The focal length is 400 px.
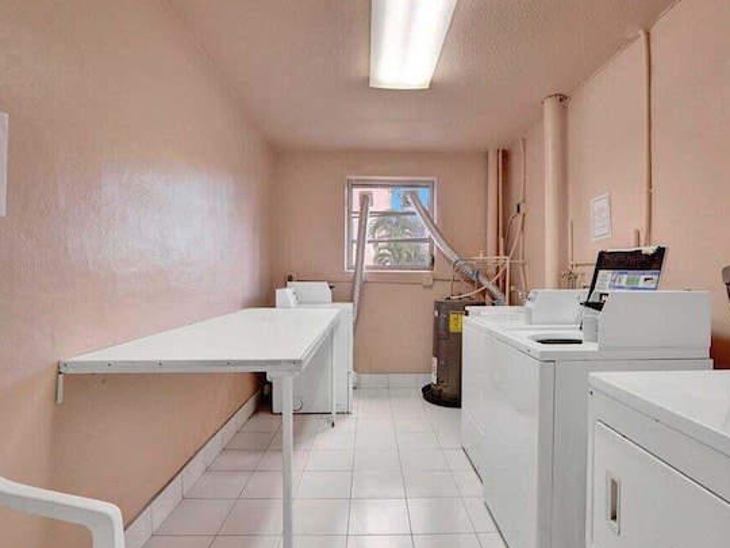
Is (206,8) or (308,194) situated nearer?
(206,8)

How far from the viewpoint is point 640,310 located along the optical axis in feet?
4.35

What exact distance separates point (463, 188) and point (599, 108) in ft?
5.62

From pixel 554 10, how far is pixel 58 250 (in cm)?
215

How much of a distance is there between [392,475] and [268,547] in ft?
2.56

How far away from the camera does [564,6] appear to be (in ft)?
5.62

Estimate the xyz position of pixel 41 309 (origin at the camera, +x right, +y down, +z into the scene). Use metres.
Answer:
(-0.92, 0.10, 1.19)

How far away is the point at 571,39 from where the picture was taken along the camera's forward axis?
1963mm

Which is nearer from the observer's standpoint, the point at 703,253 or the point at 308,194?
the point at 703,253

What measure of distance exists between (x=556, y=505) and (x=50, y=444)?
1.60 m

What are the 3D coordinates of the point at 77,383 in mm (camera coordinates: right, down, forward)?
(-929, 357, 1346)

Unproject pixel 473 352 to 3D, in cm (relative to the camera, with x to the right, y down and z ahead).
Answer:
(62, 45, 220)

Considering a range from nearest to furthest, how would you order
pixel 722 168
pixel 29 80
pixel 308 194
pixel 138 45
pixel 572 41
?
pixel 29 80, pixel 722 168, pixel 138 45, pixel 572 41, pixel 308 194

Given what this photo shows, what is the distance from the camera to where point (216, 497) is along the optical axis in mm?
2033

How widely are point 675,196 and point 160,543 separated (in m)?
2.63

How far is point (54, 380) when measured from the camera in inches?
48.9

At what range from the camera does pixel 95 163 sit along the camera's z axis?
55.0 inches

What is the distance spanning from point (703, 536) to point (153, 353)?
4.83 ft

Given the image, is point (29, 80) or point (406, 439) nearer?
point (29, 80)

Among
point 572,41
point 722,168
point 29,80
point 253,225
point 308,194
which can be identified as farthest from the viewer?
point 308,194

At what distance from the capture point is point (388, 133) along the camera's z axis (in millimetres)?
3350

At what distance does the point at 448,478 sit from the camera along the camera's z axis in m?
2.16

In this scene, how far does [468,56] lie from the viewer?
7.02 ft
